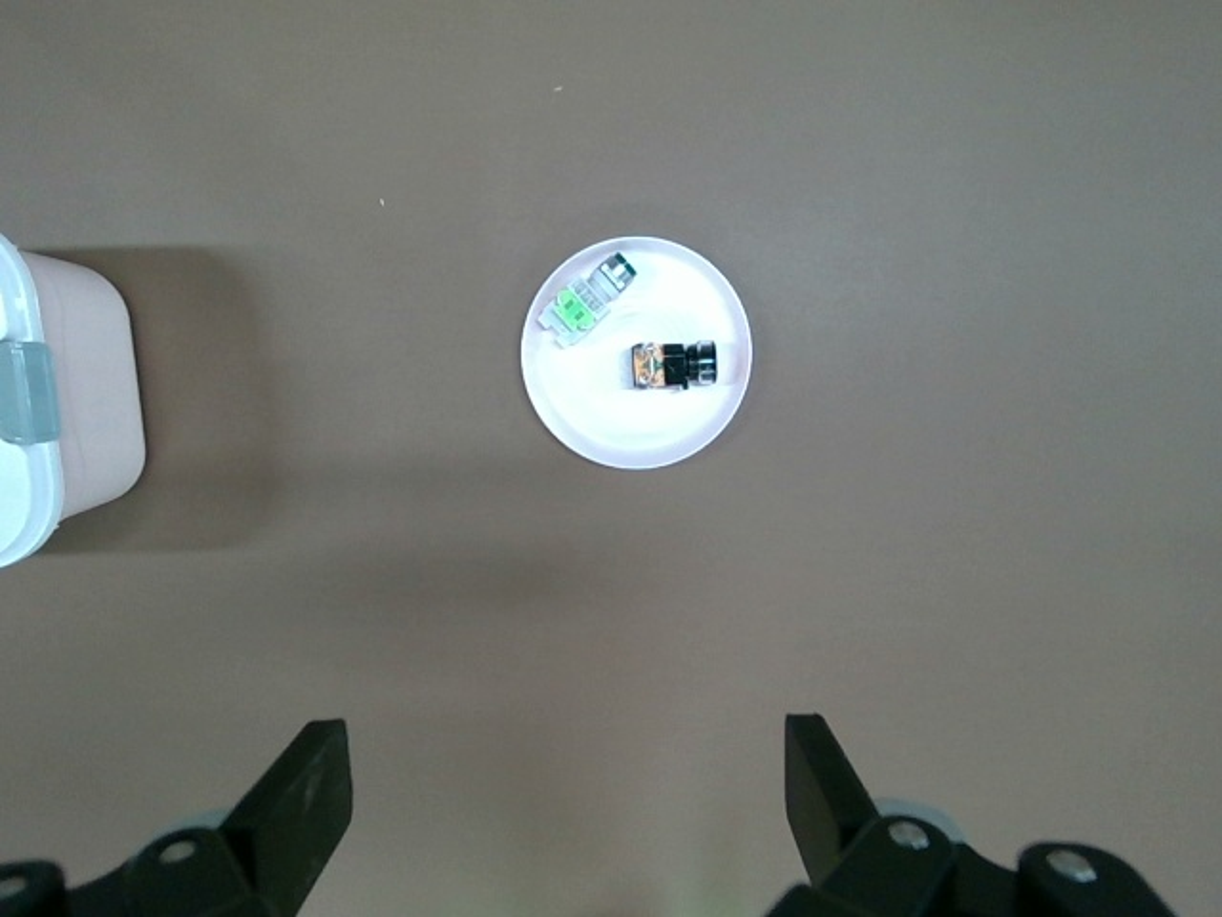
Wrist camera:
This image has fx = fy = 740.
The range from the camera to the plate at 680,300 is 59.7 cm.
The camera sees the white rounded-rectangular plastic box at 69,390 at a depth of 51.6 cm.
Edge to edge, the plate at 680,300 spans 18.4 cm.
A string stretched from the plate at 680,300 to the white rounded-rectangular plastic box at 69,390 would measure 45.2 cm.
